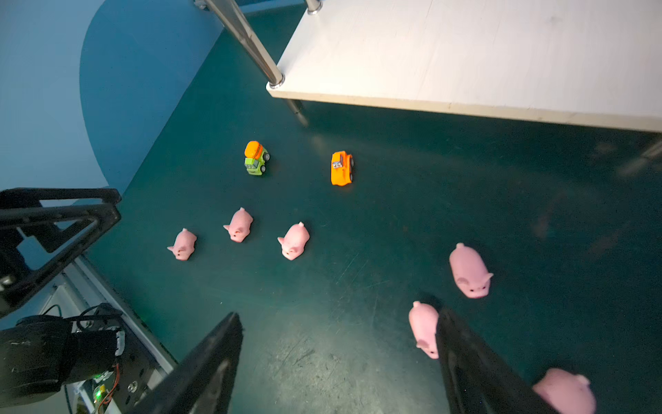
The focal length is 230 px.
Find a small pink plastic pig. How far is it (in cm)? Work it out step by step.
Pixel: (472, 276)
Edge pixels: (455, 281), (482, 261)
Apparent size = √((482 - 455)² + (281 - 261)²) = 34 px
Real size ≈ 3.2 cm
Depth = focal length × real size / apparent size = 230 × 3.2 / 34 = 21.6 cm
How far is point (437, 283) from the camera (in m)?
0.259
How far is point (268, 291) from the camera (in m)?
0.332
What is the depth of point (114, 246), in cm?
50.7
